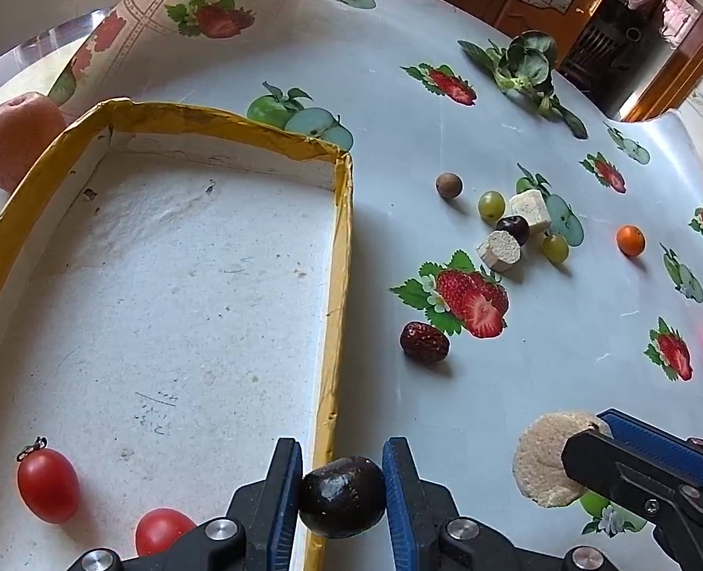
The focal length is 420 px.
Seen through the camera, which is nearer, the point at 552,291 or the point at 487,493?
the point at 487,493

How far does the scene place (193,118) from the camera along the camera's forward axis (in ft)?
0.846

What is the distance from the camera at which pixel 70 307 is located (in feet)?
0.634

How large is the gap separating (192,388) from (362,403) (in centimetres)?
9.0

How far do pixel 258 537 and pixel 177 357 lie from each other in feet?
0.478

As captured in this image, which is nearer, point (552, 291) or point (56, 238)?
point (56, 238)

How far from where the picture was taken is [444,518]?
79 mm

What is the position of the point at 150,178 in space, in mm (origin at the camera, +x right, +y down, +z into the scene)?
(-137, -78, 258)

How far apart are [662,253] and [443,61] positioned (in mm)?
364

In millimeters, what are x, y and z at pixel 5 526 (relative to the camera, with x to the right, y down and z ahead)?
(-164, 105, 118)

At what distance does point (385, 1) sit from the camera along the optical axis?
0.451m

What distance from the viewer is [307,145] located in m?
0.275

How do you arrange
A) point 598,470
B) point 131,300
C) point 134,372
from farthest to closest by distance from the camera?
point 131,300, point 134,372, point 598,470

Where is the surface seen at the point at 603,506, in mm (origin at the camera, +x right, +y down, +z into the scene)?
(168, 138, 207)

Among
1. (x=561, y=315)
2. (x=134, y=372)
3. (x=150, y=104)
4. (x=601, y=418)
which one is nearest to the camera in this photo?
(x=601, y=418)

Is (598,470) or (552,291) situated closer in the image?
(598,470)

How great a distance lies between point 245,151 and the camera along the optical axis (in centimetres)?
27.8

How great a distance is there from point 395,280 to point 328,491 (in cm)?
18.5

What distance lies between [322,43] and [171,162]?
21.6 cm

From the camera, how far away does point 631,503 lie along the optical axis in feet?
0.319

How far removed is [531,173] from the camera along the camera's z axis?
0.393m

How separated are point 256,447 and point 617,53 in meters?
3.335

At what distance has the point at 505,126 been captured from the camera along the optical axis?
41.8cm
